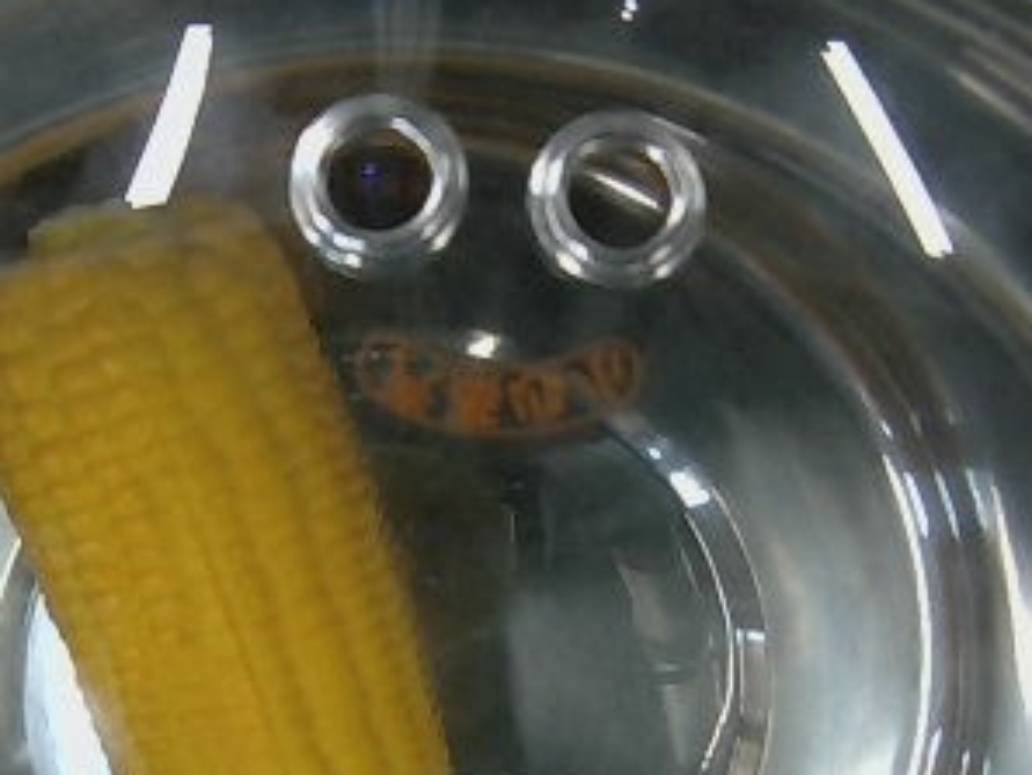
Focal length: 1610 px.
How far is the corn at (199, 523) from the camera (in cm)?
22.9
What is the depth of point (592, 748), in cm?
28.7
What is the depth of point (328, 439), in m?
0.224
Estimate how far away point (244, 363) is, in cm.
21.4
